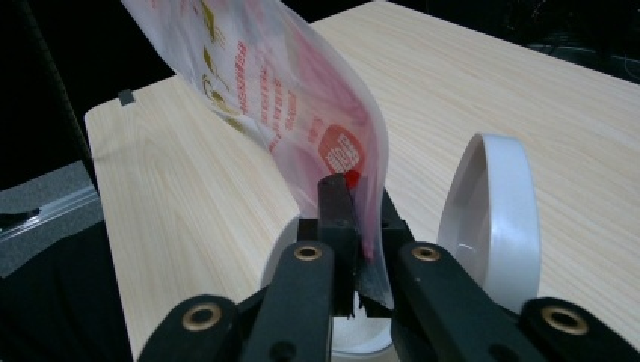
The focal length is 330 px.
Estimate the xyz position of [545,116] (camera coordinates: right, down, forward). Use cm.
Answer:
(25.9, -7.3, 37.2)

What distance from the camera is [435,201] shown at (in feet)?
1.017

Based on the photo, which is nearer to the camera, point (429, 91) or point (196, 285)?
point (196, 285)

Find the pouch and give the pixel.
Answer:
(302, 97)

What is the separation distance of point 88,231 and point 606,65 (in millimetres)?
1936

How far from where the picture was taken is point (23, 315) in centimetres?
34.7

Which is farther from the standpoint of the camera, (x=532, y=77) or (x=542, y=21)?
(x=542, y=21)

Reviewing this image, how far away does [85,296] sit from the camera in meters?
0.366

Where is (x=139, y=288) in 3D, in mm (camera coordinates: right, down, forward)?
(-156, 94, 283)

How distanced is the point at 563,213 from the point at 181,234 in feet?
1.150

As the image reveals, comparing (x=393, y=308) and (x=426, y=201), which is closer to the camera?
(x=393, y=308)

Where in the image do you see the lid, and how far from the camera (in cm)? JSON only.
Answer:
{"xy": [495, 219], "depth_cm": 8.4}

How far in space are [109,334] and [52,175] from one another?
4.404ft

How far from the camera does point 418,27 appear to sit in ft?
1.852

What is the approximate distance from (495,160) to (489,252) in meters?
0.030

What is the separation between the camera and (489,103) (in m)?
0.401

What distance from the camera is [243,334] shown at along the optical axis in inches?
2.44

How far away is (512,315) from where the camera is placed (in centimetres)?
6.9

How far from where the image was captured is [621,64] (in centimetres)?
141.9
